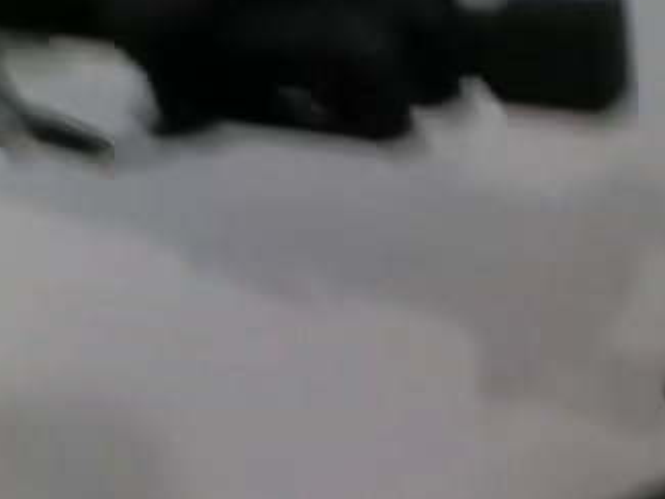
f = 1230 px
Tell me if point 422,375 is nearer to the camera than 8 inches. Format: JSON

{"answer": false}

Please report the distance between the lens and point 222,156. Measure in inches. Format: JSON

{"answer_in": 16.7}

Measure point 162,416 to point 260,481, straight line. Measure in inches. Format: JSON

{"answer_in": 1.5}

